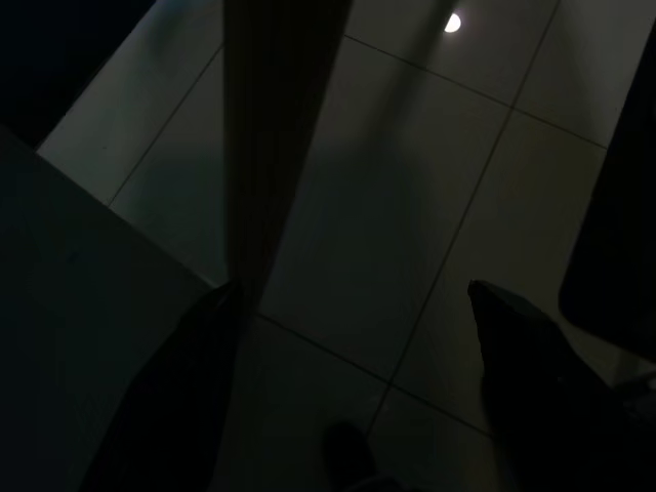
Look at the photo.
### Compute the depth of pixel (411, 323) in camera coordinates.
About 68.3 cm.

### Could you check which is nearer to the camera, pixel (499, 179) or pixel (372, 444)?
Pixel (372, 444).

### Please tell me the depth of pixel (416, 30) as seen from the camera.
The depth is 84.2 cm.

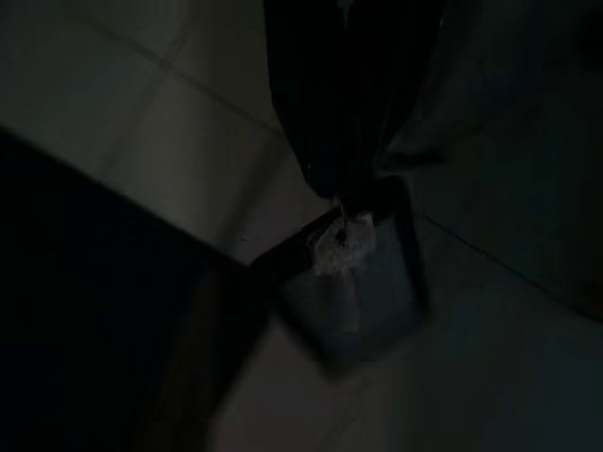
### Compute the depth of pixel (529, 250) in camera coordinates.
About 71.1 cm.

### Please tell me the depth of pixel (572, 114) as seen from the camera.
The depth is 74.0 cm.

